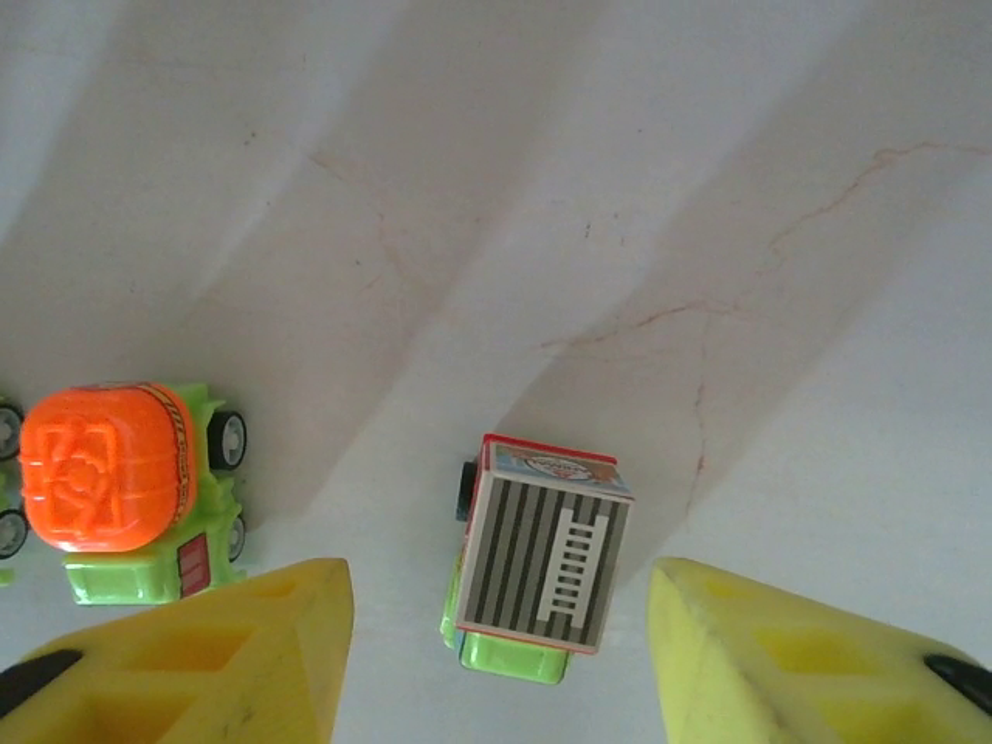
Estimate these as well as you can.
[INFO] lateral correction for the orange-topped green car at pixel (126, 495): left
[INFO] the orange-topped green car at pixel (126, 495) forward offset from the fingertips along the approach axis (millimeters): 14
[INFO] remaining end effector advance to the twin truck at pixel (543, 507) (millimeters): 11
